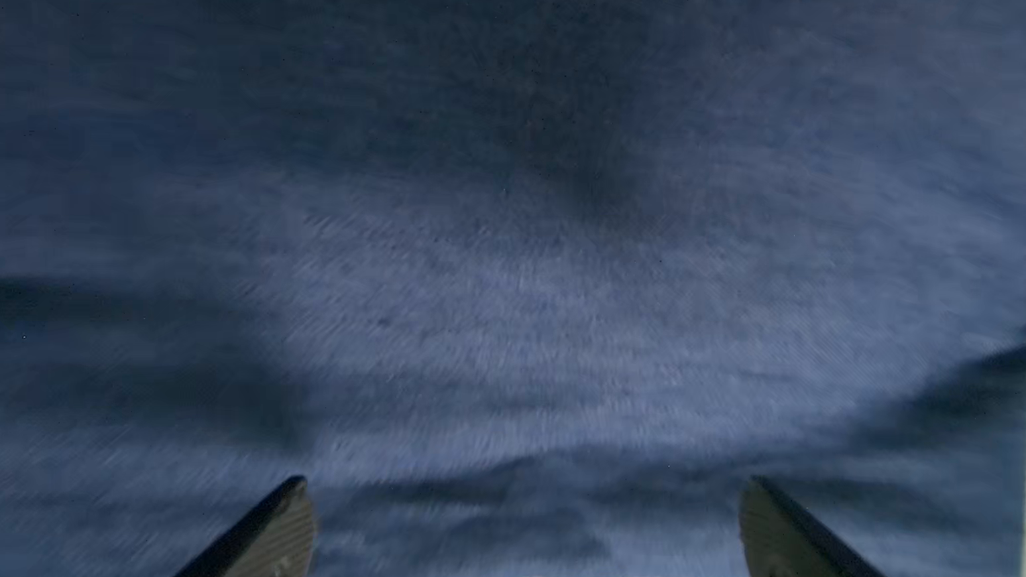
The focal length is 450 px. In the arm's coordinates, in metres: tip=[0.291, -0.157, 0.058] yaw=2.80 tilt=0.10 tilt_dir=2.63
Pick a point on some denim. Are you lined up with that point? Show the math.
Denim: pixel (533, 185)
Where the gripper would land: (510, 385)
Gap right in the picture ≈ 0.006 m
Gap up in the picture ≈ 0.051 m
Picture right, in the arm's axes = (cos(yaw), sin(yaw)) = (cos(2.80), sin(2.80)) = (-0.942, 0.335)
Picture up, in the arm's axes = (-sin(yaw), cos(yaw)) = (-0.335, -0.942)
Move = gap right * picture right + gap up * picture up = 0.006 * (-0.942, 0.335) + 0.051 * (-0.335, -0.942) = (-0.023, -0.046) m
Target = tip + move = (0.291, -0.157) + (-0.023, -0.046) = (0.268, -0.203) m
Distance to move = sqrt((-0.023)^2 + (-0.046)^2) = 0.051 m
Lined up (within 0.02 m)? 0.051 >= 0.02, so no
